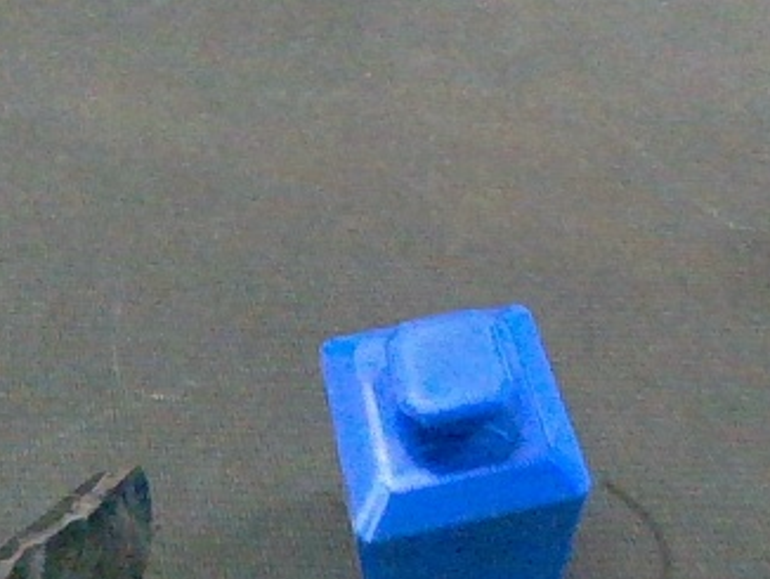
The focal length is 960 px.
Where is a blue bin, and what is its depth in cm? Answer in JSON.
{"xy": [466, 476], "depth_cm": 17.6}
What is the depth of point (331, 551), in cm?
24.3
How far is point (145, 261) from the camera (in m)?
0.303
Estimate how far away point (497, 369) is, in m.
0.174
